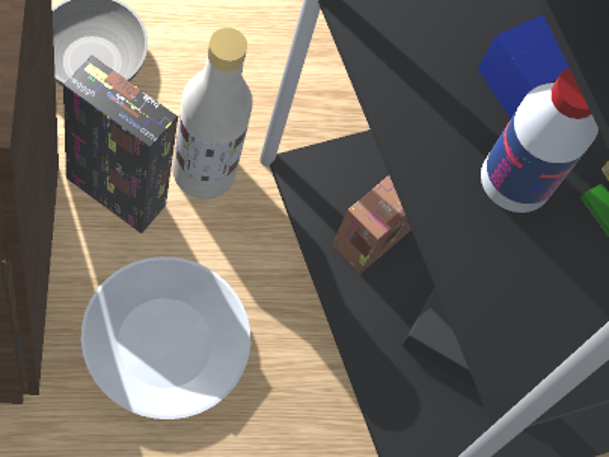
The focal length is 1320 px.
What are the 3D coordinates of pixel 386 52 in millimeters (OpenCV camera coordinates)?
(60, -129, 976)

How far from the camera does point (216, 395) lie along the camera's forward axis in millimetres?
1139

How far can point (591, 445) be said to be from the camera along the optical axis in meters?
1.187

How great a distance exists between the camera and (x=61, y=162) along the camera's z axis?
122.4 centimetres

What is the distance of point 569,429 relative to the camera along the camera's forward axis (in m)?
1.190

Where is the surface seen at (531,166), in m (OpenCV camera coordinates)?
(0.148, -0.041, 0.879)

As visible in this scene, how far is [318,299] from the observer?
1.210 metres

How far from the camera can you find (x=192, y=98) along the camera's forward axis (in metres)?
1.096

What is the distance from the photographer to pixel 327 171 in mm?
1253

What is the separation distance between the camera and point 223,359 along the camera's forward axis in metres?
1.163
